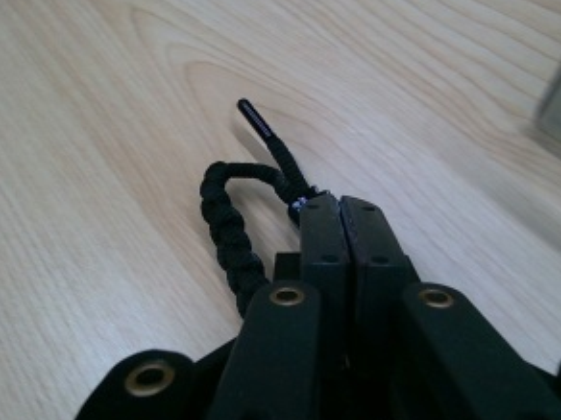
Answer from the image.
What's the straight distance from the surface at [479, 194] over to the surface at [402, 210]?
2.3 cm
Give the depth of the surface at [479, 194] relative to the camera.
11.9 cm
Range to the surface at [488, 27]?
15.1 cm
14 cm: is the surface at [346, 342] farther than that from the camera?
No
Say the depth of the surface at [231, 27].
16.8 cm
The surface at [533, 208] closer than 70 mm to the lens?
No
